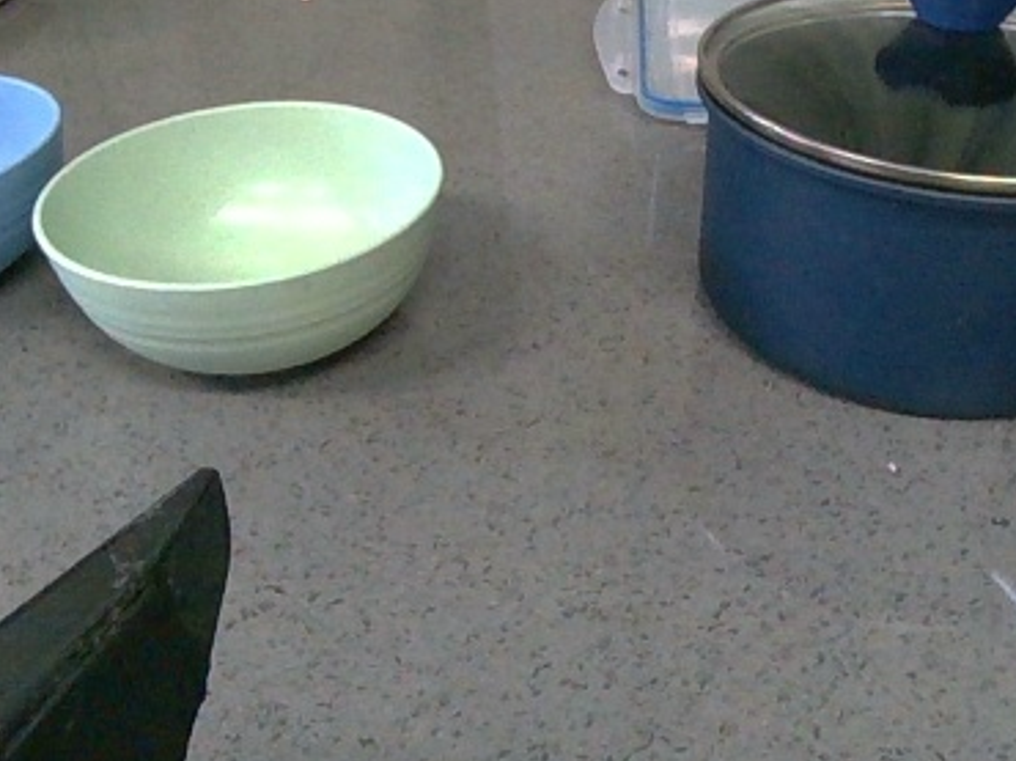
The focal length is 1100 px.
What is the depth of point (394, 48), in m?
0.639
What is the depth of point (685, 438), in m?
0.338
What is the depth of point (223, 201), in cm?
42.0
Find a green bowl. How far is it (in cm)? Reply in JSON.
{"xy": [240, 240], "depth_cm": 41.8}
